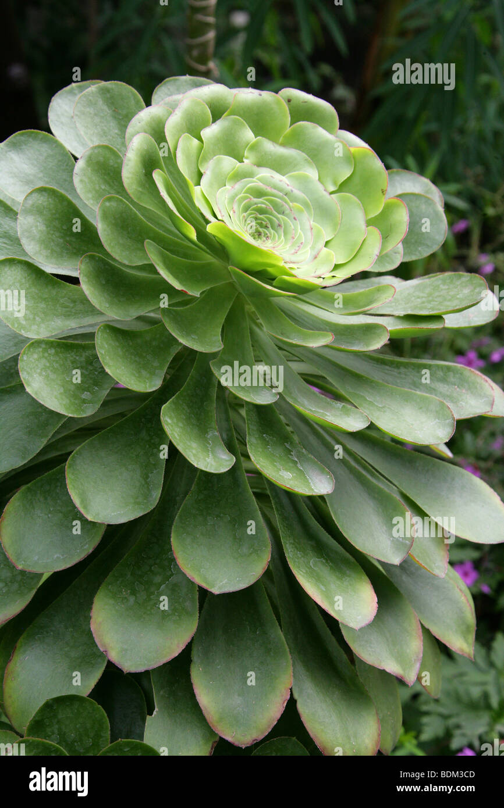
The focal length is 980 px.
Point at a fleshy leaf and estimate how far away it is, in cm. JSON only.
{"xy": [149, 592], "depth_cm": 59.9}
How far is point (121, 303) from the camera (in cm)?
62.1
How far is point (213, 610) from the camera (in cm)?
62.3
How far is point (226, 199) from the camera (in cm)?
63.6
